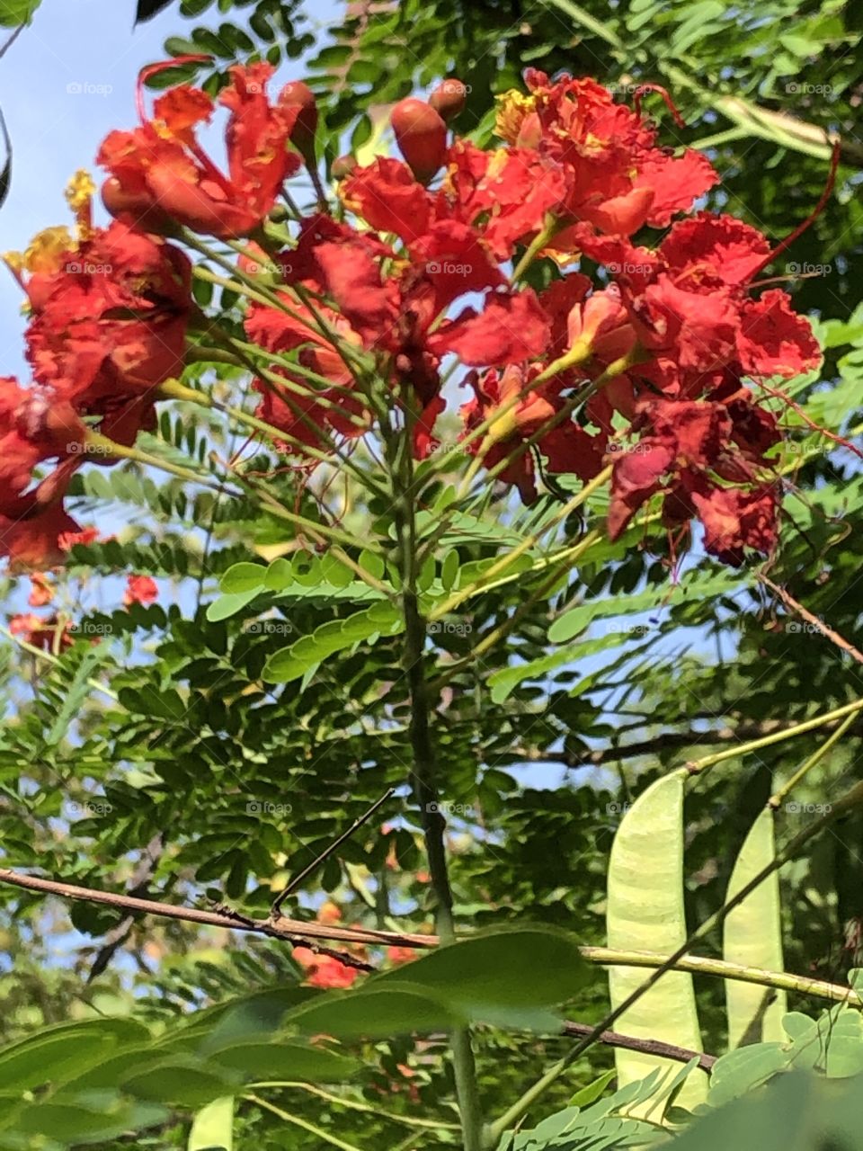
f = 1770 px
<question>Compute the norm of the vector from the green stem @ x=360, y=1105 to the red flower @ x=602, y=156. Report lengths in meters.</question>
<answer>0.240 meters</answer>
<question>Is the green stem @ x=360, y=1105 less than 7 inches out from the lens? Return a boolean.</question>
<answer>false</answer>
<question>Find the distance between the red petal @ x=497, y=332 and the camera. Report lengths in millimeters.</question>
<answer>396 millimeters.</answer>
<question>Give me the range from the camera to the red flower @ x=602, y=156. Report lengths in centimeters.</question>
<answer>Maybe 40.9 centimeters.</answer>
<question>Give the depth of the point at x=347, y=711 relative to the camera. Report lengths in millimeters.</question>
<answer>Close to 603 millimeters.</answer>
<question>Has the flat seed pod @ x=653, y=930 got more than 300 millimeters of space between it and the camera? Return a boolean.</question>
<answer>true</answer>
